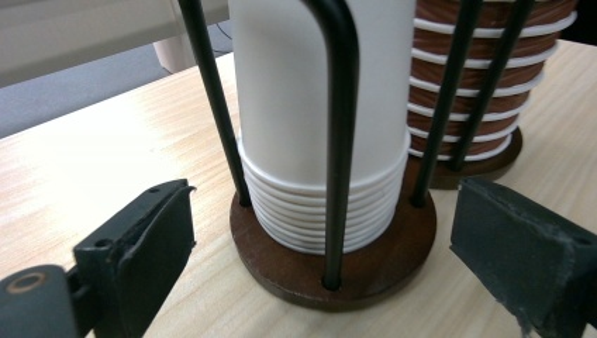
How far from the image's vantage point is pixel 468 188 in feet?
0.277

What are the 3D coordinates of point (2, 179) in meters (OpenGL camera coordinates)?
(-0.208, -0.007, -0.213)

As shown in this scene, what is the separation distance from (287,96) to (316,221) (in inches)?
2.12

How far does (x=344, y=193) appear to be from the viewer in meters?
0.086

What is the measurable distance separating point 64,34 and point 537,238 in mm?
1488

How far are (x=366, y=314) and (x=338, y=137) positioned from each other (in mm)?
93

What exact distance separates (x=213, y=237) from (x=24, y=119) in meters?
1.919

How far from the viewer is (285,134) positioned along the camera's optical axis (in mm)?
101

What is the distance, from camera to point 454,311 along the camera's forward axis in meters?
0.129

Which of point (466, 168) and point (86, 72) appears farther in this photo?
point (86, 72)

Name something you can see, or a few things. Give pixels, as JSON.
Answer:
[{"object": "nested white rims", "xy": [320, 211]}]

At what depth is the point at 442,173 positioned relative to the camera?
17.4 cm

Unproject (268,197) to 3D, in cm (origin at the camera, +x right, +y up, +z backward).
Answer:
(-1.2, -1.1, -12.4)

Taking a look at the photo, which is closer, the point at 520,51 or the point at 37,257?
the point at 520,51

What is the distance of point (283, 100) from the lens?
0.306ft

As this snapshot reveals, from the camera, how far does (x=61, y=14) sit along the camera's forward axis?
1.089m

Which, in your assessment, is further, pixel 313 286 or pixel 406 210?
pixel 406 210

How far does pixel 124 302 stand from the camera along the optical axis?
0.197ft
